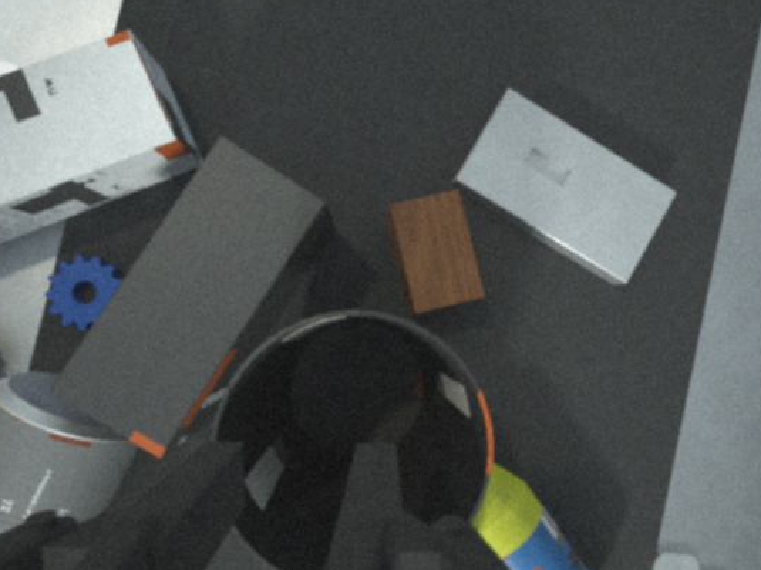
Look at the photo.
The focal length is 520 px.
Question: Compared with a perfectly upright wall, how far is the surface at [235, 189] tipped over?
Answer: 90°

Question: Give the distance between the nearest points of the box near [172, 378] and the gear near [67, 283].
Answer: 2 centimeters

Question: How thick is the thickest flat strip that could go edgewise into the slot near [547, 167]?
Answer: 1 centimeter

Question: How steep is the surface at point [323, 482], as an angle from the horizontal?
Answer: 88°

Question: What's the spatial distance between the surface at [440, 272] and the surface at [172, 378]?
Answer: 13 centimeters

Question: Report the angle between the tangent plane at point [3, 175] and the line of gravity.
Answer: 90°

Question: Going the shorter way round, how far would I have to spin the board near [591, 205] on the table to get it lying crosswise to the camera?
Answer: 30°

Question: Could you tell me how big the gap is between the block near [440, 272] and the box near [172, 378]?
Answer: 3 centimeters

